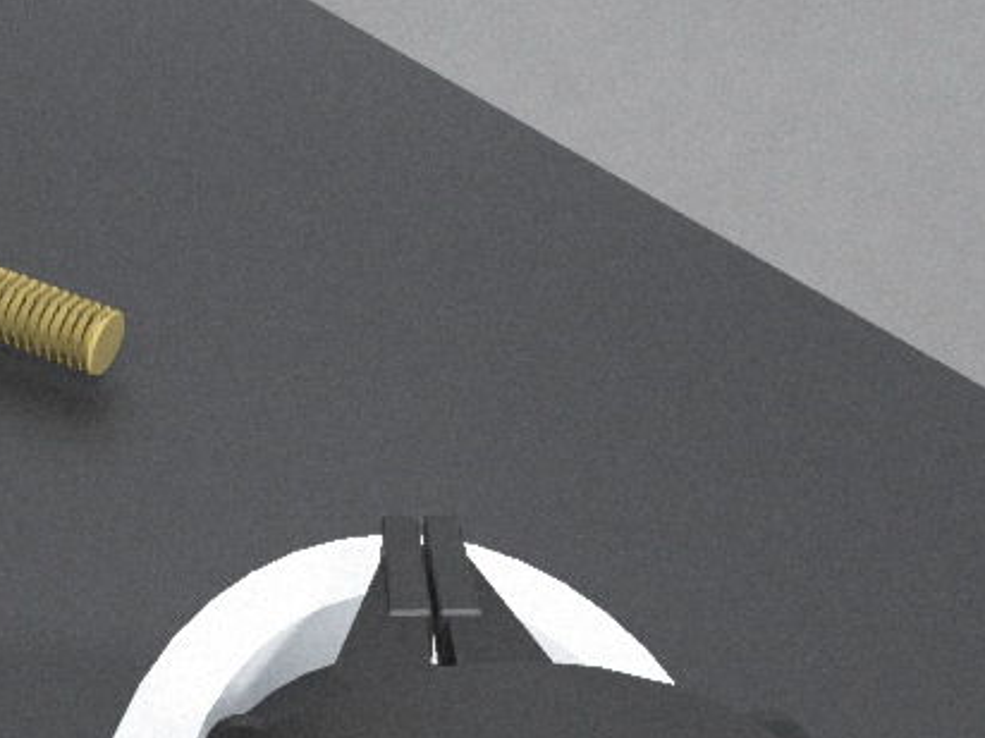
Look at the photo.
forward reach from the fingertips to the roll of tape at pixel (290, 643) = 0.6 inches
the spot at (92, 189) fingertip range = 6.6 inches
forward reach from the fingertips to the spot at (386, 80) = 8.8 inches
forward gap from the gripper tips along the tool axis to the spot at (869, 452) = 4.0 inches
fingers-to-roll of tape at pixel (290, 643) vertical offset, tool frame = Down 1.0 inches
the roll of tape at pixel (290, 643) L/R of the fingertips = Left
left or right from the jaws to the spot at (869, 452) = Right
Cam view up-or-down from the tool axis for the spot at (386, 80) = Up
